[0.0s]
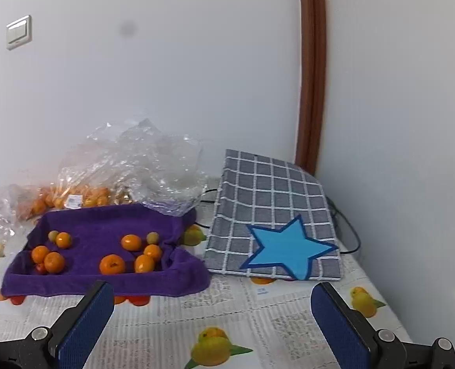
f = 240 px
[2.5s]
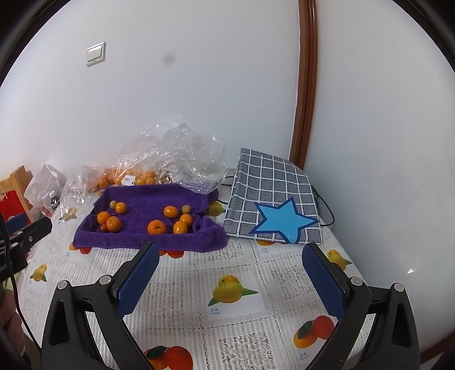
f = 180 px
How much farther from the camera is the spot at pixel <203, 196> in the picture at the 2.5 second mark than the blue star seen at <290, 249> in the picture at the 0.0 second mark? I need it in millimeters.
61
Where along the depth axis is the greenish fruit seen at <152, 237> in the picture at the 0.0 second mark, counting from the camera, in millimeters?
421
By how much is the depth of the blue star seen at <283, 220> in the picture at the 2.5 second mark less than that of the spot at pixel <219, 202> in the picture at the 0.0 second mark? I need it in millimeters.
75
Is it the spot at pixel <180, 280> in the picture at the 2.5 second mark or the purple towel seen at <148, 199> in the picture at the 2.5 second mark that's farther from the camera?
purple towel seen at <148, 199> in the picture at the 2.5 second mark
